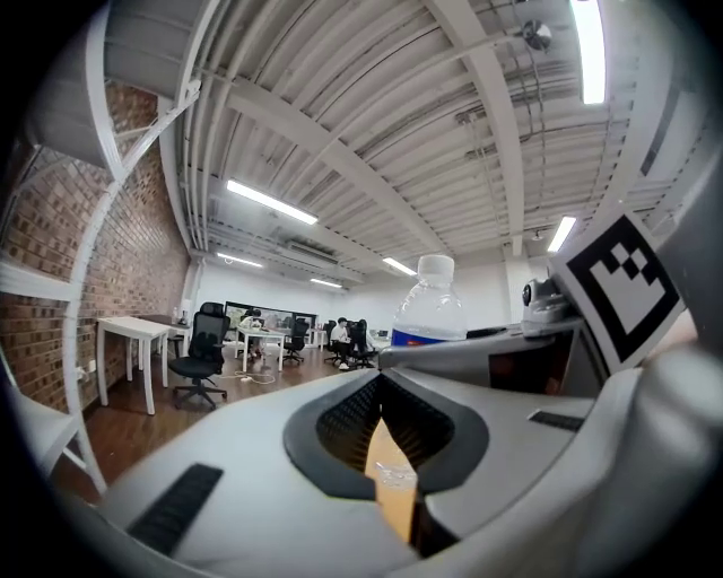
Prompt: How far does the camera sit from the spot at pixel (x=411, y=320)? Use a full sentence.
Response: From the lens, the spot at pixel (x=411, y=320) is about 12cm away.

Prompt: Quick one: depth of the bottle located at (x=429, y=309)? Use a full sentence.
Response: The picture puts the bottle located at (x=429, y=309) at a depth of 12cm.

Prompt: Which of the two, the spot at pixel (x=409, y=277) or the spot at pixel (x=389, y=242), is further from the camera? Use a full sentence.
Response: Between the spot at pixel (x=409, y=277) and the spot at pixel (x=389, y=242), the one lying at greater depth is the spot at pixel (x=409, y=277).

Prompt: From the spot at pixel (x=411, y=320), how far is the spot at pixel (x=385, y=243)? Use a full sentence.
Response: The direct distance between the spot at pixel (x=411, y=320) and the spot at pixel (x=385, y=243) works out to 364cm.

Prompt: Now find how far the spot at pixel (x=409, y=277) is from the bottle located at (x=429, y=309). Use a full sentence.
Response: In the real scene, the bottle located at (x=429, y=309) and the spot at pixel (x=409, y=277) are separated by 458cm, point to point.

